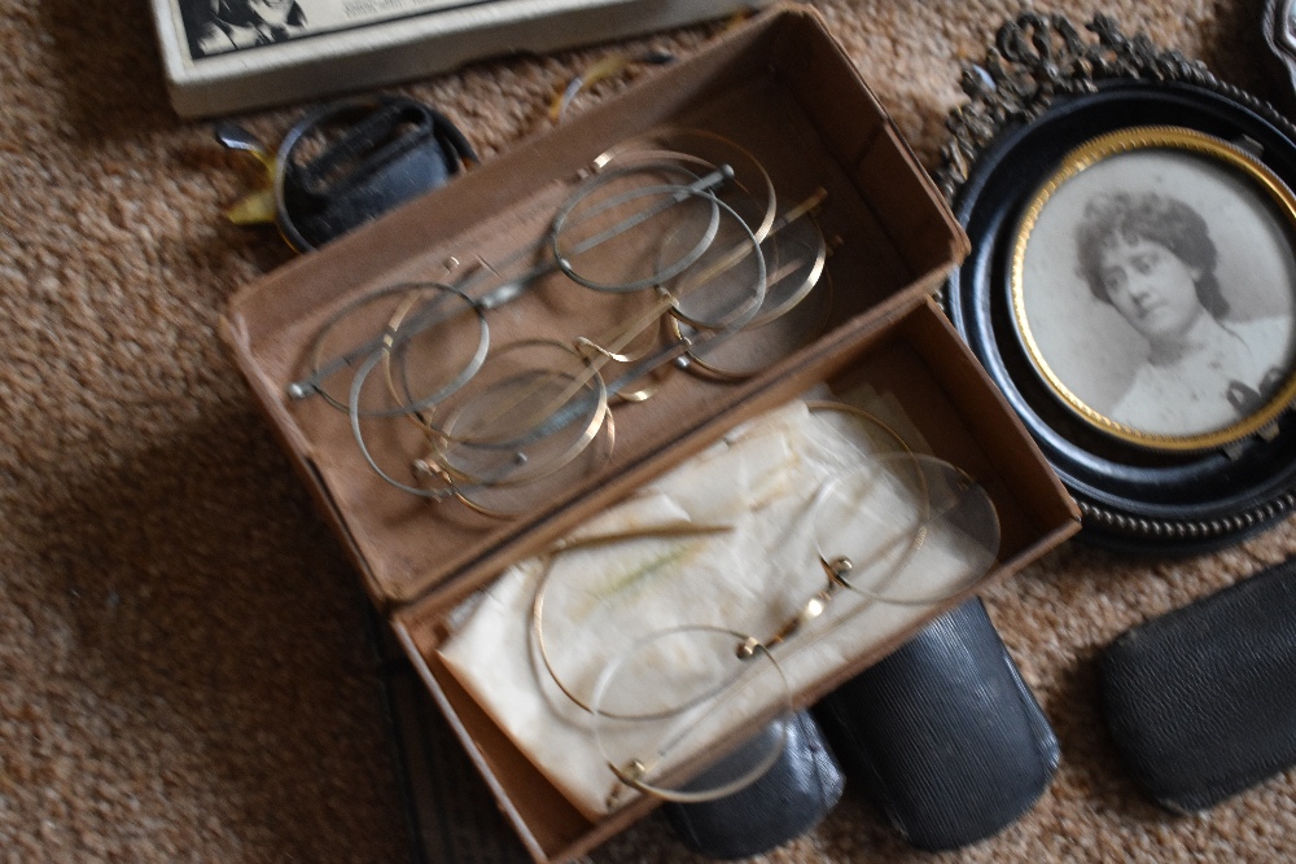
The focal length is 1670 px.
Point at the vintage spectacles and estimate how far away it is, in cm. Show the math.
Position in the image: (572, 386)
Opposite edges: (354, 437), (821, 200)
Size in the image = √((821 - 354)² + (437 - 200)²) = 524 px
Real size ≈ 11.7 cm
Depth = focal length · real size / size in the image = 1670 · 11.7 / 524 = 37.3 cm
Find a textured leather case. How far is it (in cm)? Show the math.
Position in the image: (945, 732)
Opposite edges: (909, 641), (986, 836)
Size in the image = √((986 - 909)² + (836 - 641)²) = 210 px
Real size ≈ 4.9 cm
Depth = focal length · real size / size in the image = 1670 · 4.9 / 210 = 39.0 cm
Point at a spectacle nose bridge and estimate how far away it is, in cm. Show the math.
Position in the image: (793, 622)
Opposite edges: (739, 658), (845, 583)
Size in the image = √((845 - 739)² + (658 - 583)²) = 130 px
Real size ≈ 2.9 cm
Depth = focal length · real size / size in the image = 1670 · 2.9 / 130 = 37.3 cm
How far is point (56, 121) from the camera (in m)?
0.405
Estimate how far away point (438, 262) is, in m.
0.375
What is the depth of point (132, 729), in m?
0.384
